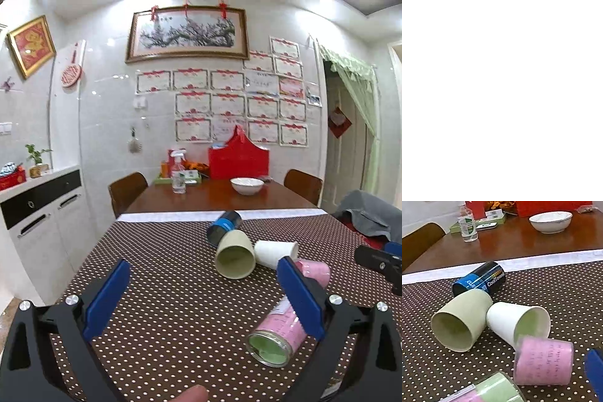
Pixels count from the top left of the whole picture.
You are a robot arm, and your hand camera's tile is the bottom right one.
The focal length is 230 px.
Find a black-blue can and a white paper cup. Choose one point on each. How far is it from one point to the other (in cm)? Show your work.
Black-blue can: at (479, 279), depth: about 47.0 cm
White paper cup: at (518, 322), depth: about 31.6 cm
Difference in the image plane: about 9.1 cm
Depth difference = 47.0 - 31.6 = 15.4 cm
Straight-line distance = sqrt(difference in the image plane^2 + depth difference^2) = sqrt(9.1^2 + 15.4^2) = 17.9 cm
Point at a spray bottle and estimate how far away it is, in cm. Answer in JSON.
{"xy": [466, 221], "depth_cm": 92.7}
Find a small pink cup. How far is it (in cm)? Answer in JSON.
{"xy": [544, 362], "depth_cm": 25.3}
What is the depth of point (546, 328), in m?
0.34
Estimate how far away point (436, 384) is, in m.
0.32
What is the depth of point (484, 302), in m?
0.40
